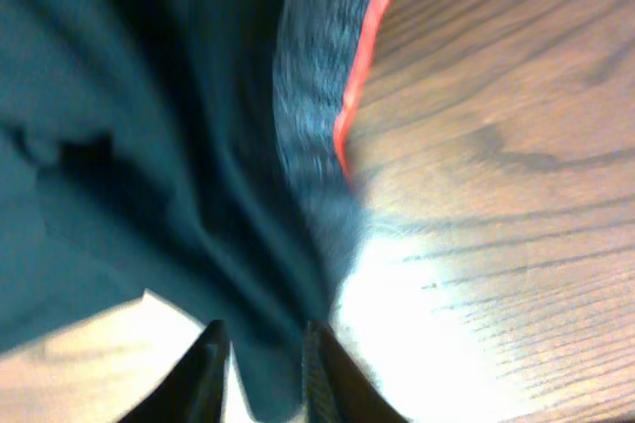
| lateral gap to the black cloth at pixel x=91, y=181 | left 0.099 metres |
